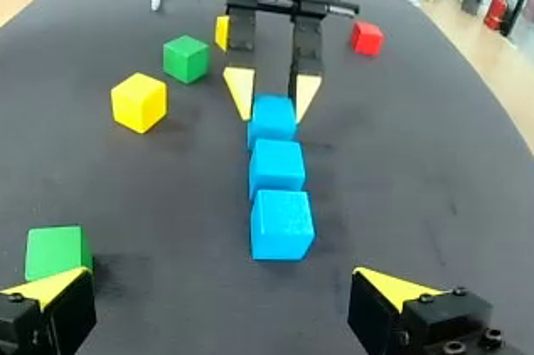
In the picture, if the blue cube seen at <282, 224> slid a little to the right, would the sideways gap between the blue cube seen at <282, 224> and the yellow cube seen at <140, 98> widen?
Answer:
yes
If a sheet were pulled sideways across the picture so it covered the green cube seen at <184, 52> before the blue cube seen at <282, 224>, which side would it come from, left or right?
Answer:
left
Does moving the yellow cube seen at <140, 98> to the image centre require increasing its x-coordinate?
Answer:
yes
